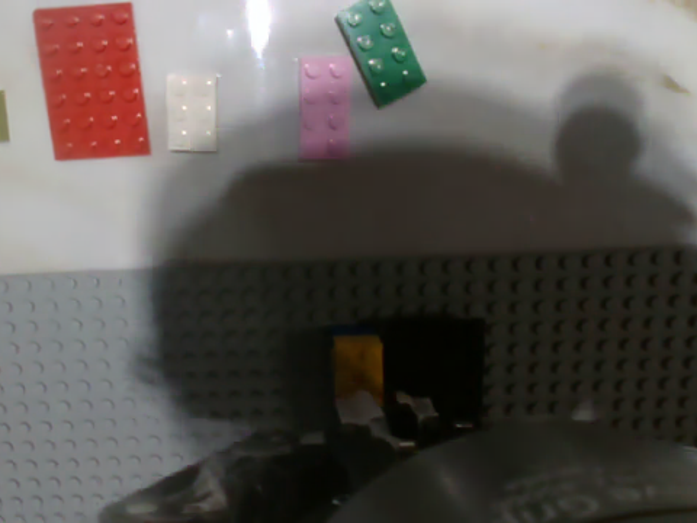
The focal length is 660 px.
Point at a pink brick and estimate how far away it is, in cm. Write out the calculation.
Location: (323, 70)
Edge pixels: (325, 57), (325, 159)
Span in pixels = 159 − 57 = 102 px
True span ≈ 3.2 cm
Distance = focal length × true span ÷ span in pixels = 660 × 3.2 ÷ 102 = 20.7 cm
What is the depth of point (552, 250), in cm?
23.0
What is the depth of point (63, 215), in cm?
23.0
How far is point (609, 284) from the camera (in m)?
0.232
